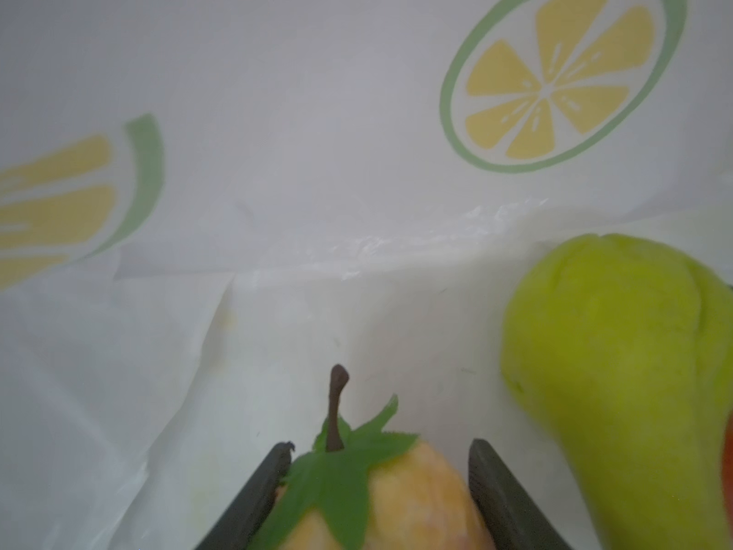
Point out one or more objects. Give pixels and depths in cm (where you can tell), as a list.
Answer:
- pear (630,363)
- yellow-orange fruit (415,491): 7.2 cm

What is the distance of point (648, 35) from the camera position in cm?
14.2

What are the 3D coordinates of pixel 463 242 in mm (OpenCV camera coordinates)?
(49, -15, 156)

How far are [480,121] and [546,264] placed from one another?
8.6 centimetres

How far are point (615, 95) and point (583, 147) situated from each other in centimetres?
2.5

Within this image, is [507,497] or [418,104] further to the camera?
[418,104]

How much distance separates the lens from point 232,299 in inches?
6.49

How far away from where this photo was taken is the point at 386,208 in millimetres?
168

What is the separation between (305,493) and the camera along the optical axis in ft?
0.239

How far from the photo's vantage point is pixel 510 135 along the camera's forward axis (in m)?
0.160

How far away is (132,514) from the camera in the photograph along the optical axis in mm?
142

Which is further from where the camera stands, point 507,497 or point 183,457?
point 183,457

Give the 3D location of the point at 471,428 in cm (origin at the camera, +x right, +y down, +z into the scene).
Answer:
(4.5, 6.1, 13.1)

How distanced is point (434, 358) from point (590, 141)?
12.9cm

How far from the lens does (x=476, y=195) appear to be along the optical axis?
165 millimetres

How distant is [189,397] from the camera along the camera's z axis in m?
0.153
